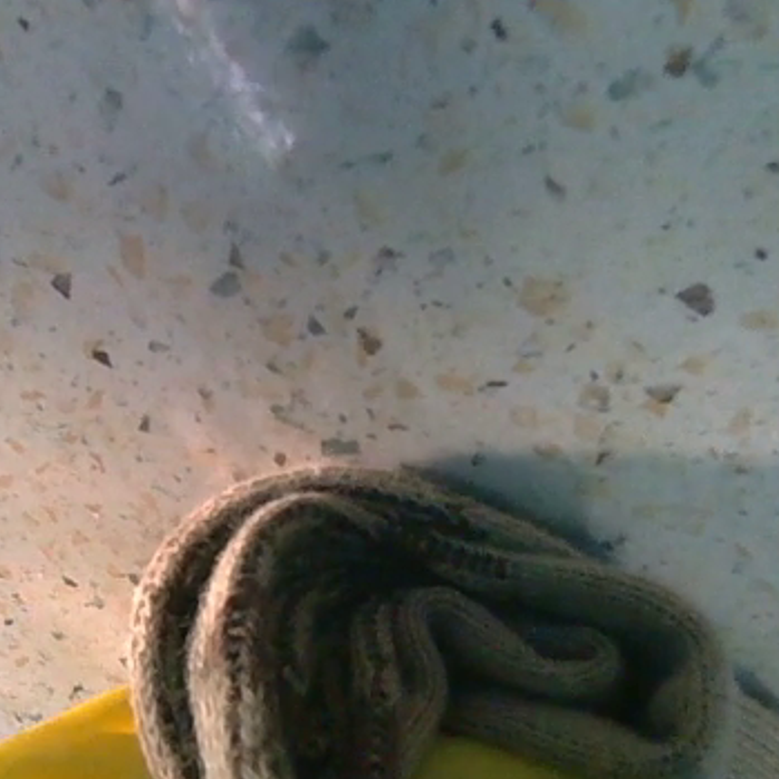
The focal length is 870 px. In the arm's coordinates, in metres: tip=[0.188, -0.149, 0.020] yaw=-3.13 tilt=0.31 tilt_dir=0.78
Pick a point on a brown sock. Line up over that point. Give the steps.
Brown sock: at (465, 637)
Going straight down, the gripper lands at: (326, 620)
Gap right in the image ≈ 0.016 m
Gap up in the image ≈ 0.019 m
Image right, in the arm's axes = (cos(yaw), sin(yaw)) = (cos(-3.13), sin(-3.13)) = (-1.000, -0.012)
Image up, in the arm's axes = (-sin(yaw), cos(yaw)) = (0.012, -1.000)
Move = gap right * image right + gap up * image up = 0.016 * (-1.000, -0.012) + 0.019 * (0.012, -1.000) = (-0.016, -0.019) m
New position = tip + move = (0.188, -0.149) + (-0.016, -0.019) = (0.172, -0.168) m
Distance to move = sqrt((-0.016)^2 + (-0.019)^2) = 0.025 m
Lined up before the move (within 0.02 m)? 0.025 >= 0.02, so no
